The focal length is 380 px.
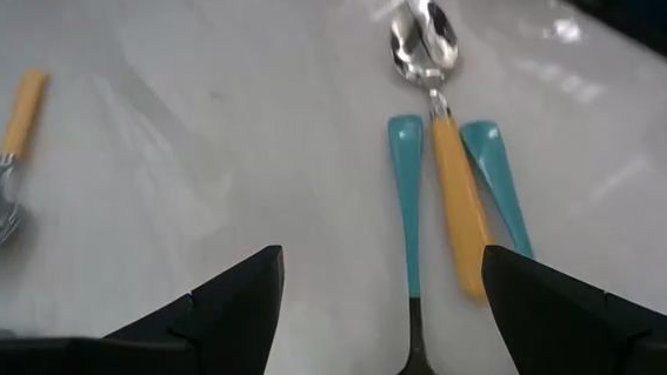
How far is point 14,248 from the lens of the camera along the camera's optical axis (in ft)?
0.769

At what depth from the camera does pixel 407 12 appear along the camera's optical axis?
9.61 inches

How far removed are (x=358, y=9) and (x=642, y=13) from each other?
0.180m

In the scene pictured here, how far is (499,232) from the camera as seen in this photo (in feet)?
0.551

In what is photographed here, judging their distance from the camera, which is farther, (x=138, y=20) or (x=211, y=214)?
(x=138, y=20)

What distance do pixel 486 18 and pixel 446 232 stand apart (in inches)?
6.21

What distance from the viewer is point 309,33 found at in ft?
0.918

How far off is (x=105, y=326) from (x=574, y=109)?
0.884 ft

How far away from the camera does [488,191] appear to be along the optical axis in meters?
0.179

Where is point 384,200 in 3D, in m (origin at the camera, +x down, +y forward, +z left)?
(0.007, 0.196, -0.026)

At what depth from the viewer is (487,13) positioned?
0.823 feet

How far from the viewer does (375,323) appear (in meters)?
0.165

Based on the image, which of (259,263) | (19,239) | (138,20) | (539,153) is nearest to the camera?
(259,263)

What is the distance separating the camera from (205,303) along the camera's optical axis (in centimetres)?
7.0

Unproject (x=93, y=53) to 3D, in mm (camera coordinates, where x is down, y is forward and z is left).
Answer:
(-113, 328, 202)

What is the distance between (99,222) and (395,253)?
0.177m

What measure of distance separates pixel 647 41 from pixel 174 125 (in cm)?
29.3

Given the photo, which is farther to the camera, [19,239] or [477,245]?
[19,239]

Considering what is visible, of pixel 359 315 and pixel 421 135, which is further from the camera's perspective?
pixel 421 135

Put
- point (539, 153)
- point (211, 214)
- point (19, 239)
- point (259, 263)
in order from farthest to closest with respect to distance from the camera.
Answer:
point (19, 239), point (211, 214), point (539, 153), point (259, 263)

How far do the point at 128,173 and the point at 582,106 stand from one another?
0.271 metres

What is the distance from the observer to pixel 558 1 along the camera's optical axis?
0.797 ft

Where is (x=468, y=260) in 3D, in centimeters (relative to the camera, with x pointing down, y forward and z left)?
(3.1, 16.0, -5.8)
